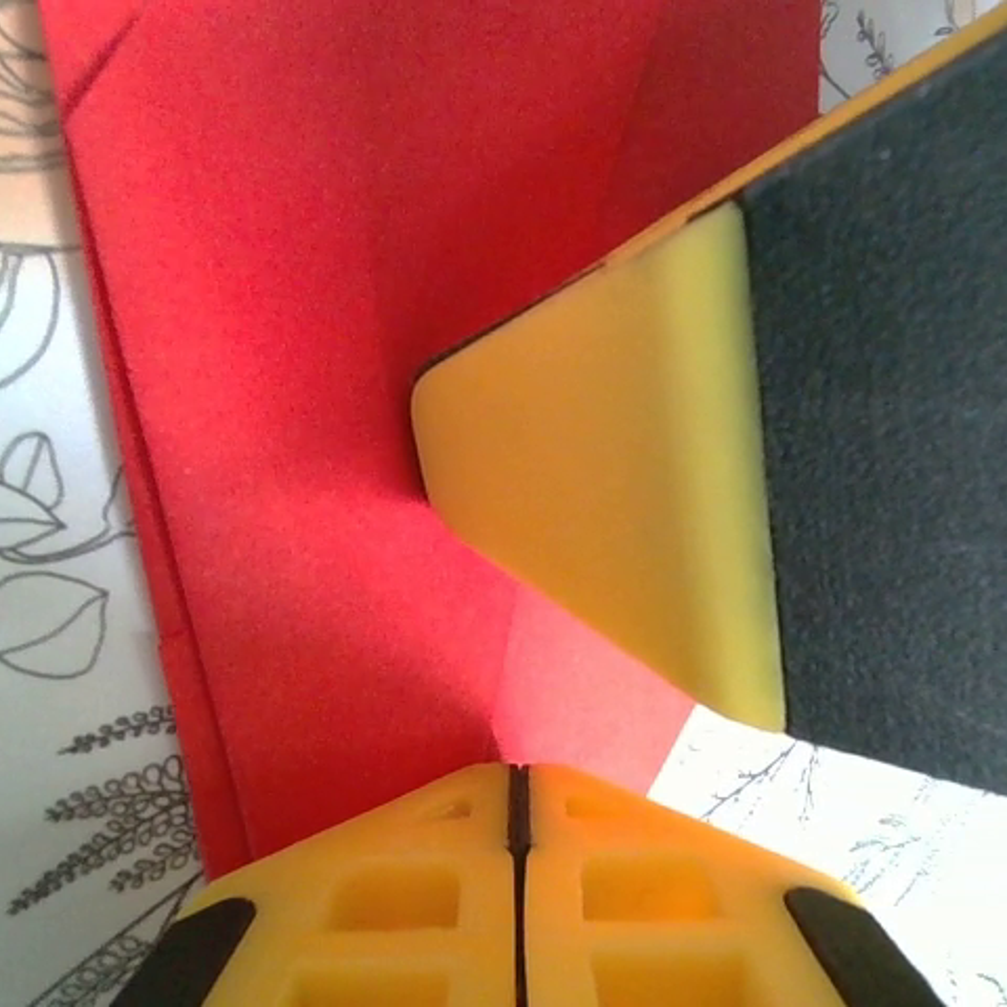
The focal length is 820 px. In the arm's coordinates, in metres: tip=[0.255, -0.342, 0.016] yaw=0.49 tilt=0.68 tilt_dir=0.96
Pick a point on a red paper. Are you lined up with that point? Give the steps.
Red paper: at (324, 187)
Where the gripper would land if lowered vertically: (504, 794)
Error right in the picture ≈ -0.019 m
Error up in the picture ≈ 0.066 m
Picture right, in the arm's axes = (cos(yaw), sin(yaw)) = (cos(0.49), sin(0.49)) = (0.882, 0.471)
Picture up, in the arm's axes = (-sin(yaw), cos(yaw)) = (-0.471, 0.882)
Move = error right × picture right + error up × picture up = -0.019 × (0.882, 0.471) + 0.066 × (-0.471, 0.882) = (-0.048, 0.049) m
New position = tip + move = (0.255, -0.342) + (-0.048, 0.049) = (0.207, -0.293) m
Distance to move = √((-0.048)² + 0.049²) = 0.069 m
Lined up (within 0.02 m)? 0.069 ≥ 0.02, so no
